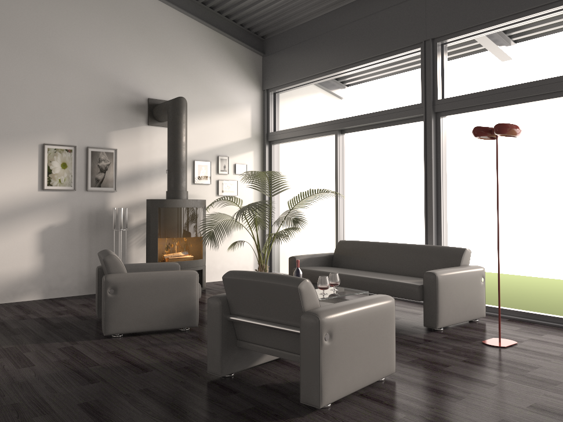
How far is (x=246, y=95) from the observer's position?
8.25 meters

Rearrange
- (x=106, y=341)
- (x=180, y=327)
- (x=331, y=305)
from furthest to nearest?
(x=180, y=327) > (x=106, y=341) > (x=331, y=305)

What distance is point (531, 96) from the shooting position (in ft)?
16.7

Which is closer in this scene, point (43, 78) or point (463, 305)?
point (463, 305)

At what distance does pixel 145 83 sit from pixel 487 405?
5.98 metres

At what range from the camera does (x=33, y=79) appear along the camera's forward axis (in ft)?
20.6

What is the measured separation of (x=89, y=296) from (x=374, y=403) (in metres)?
4.67

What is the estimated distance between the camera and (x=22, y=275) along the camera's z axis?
6214mm

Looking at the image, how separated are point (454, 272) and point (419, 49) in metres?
2.83

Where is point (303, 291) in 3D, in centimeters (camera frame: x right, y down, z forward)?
(12, 45, 292)

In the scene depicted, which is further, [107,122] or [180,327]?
[107,122]

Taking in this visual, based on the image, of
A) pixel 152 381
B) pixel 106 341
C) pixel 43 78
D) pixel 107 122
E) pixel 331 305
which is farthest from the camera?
pixel 107 122

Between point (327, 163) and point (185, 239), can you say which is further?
point (327, 163)

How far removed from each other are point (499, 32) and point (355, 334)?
5.54 metres

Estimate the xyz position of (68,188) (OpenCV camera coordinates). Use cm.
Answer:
(-271, -28, 652)

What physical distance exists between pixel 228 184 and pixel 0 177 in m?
3.18

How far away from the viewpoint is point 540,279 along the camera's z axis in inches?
320

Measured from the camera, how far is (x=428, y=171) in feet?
19.5

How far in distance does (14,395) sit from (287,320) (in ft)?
5.53

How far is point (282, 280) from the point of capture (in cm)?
299

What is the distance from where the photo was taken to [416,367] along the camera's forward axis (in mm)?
3619

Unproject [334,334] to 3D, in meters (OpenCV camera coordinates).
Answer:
(0.30, 0.69, 2.88)

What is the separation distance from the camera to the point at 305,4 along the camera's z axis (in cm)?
716
